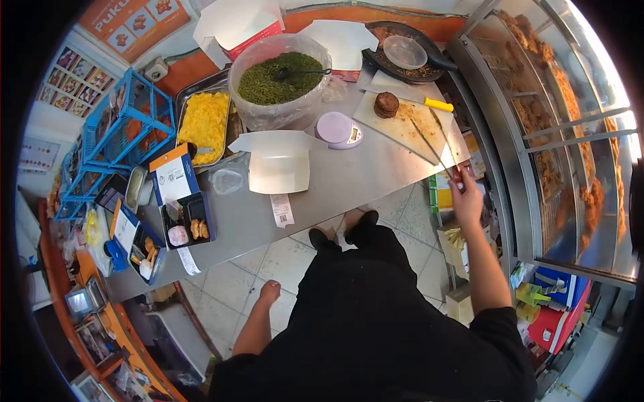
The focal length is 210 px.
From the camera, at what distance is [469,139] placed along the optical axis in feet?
4.272

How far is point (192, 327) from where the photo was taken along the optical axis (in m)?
1.330

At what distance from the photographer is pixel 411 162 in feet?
2.191

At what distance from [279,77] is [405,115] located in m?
0.448

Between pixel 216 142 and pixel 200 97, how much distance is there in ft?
0.660

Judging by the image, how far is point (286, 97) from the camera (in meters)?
0.475

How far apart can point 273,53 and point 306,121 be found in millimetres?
259

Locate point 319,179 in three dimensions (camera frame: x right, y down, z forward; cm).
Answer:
(-4.0, -9.2, 64.3)

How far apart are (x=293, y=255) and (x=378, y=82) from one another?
1.269m

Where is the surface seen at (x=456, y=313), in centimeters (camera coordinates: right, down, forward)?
(93.5, 78.8, 121.0)

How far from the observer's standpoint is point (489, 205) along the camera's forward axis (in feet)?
4.430

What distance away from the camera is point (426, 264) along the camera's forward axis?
5.311 ft

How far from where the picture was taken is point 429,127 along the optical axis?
0.660 m

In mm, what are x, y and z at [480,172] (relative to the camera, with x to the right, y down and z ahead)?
(1203, -297, 1348)

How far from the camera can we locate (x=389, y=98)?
0.602 meters

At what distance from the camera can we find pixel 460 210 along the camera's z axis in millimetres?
442

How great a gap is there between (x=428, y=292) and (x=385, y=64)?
1773 mm

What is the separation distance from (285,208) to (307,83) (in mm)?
377
